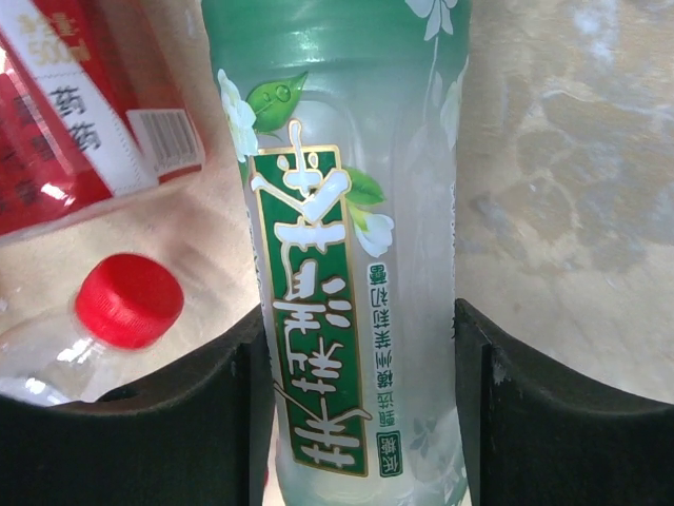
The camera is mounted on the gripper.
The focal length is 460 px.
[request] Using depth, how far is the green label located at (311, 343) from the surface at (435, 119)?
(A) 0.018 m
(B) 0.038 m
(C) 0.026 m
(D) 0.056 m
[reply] (D) 0.056 m
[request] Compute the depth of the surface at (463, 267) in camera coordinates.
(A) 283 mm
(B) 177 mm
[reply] (B) 177 mm
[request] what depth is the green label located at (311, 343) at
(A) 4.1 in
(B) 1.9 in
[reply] (A) 4.1 in
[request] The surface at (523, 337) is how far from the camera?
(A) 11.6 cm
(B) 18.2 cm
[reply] (B) 18.2 cm
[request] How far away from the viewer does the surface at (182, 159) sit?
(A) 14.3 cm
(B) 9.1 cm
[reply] (A) 14.3 cm
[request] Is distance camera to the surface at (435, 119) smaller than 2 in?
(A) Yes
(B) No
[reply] (B) No
